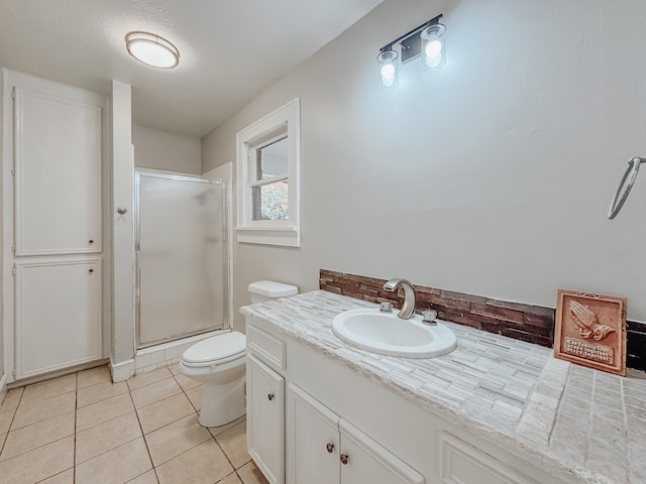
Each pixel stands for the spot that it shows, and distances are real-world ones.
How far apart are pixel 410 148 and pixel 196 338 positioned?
8.25ft

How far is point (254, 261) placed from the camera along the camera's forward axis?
2.41m

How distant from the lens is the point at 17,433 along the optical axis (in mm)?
1556

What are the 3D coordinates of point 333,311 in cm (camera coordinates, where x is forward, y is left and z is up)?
(129, -5, -33)

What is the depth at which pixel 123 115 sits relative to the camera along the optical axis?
213 centimetres

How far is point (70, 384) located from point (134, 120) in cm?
247

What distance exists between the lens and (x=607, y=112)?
2.62ft

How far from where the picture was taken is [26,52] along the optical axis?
1.75 meters

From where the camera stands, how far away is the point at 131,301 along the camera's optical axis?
2.20m

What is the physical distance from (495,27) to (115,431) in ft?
8.94

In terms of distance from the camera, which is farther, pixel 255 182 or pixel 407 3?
pixel 255 182

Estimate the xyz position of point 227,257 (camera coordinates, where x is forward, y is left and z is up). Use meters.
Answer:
(2.82, 1.00, -0.16)

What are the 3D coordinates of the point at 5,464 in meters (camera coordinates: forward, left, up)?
(1.35, 1.59, -1.11)

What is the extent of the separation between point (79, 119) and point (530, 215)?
3.10 metres

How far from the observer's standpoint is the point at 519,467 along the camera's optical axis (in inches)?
20.1

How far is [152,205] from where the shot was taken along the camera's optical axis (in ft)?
7.78

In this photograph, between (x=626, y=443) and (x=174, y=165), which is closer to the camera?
(x=626, y=443)

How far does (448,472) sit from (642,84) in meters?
1.15

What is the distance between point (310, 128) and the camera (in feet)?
5.87

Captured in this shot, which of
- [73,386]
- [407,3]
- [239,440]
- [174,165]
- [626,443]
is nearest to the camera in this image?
[626,443]

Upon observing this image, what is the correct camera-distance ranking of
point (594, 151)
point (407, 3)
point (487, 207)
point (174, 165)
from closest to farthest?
point (594, 151)
point (487, 207)
point (407, 3)
point (174, 165)

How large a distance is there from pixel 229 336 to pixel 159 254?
1121mm

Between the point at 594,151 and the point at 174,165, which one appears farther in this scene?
the point at 174,165
